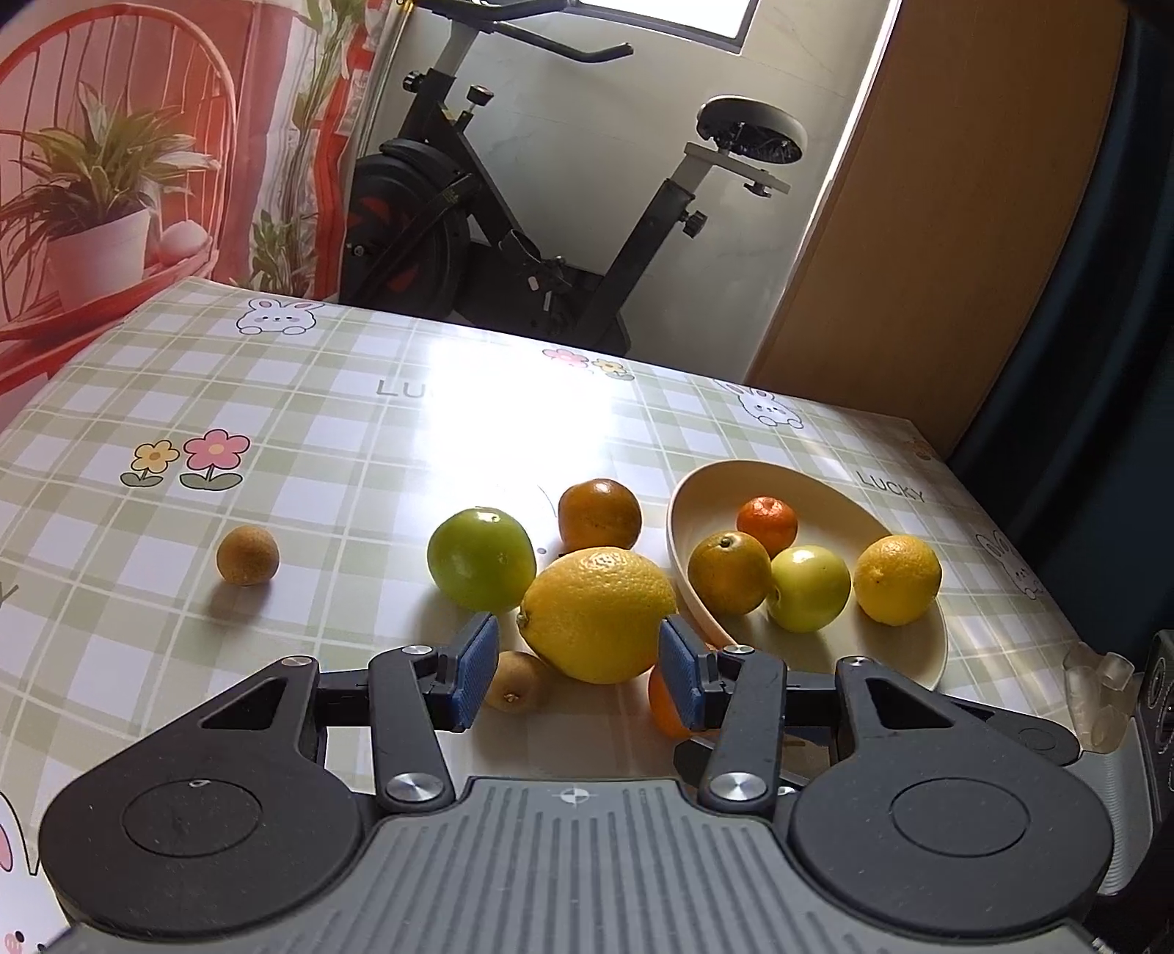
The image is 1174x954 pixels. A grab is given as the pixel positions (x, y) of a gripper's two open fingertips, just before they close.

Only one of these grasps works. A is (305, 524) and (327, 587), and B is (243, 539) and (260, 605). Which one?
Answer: B

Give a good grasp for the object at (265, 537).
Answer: [[187, 591], [316, 555]]

